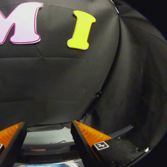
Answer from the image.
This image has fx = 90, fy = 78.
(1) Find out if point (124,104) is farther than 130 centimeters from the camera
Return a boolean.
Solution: false
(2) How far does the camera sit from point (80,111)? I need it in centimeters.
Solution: about 74.7 centimeters
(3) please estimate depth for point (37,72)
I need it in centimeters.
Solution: about 44.9 centimeters
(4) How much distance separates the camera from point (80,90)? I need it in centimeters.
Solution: about 64.8 centimeters
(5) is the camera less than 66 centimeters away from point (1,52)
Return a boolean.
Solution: true
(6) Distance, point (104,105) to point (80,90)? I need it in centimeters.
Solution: about 25.8 centimeters
